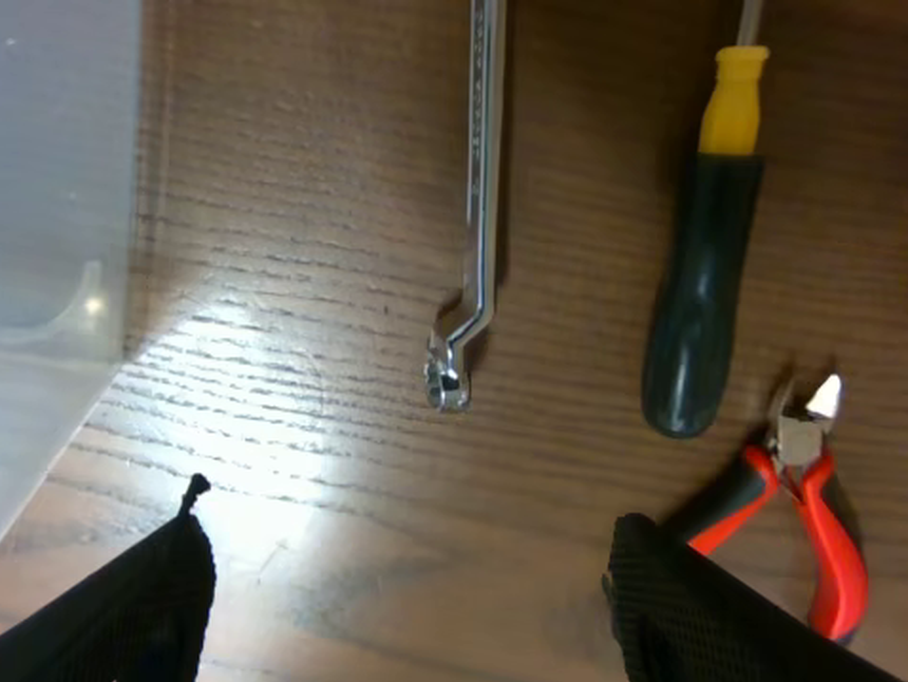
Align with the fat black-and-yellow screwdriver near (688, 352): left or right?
Right.
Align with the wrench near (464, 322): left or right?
Right.
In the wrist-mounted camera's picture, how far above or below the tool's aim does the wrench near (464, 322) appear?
Up 4 mm.
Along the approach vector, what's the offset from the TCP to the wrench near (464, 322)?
Roughly 86 mm.
